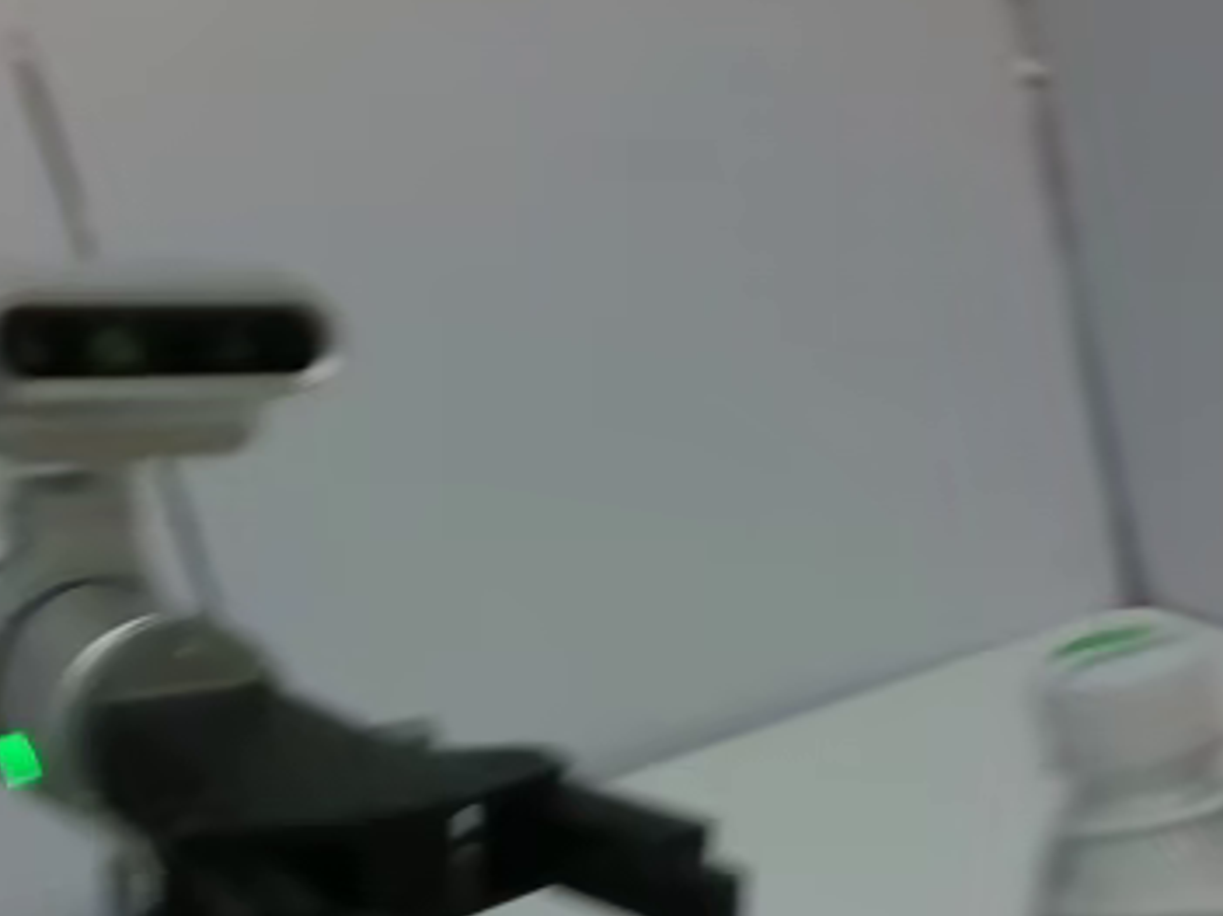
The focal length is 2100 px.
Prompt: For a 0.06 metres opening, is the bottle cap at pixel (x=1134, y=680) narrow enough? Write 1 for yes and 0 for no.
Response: 1

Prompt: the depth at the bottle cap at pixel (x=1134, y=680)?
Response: The depth is 37.1 centimetres.

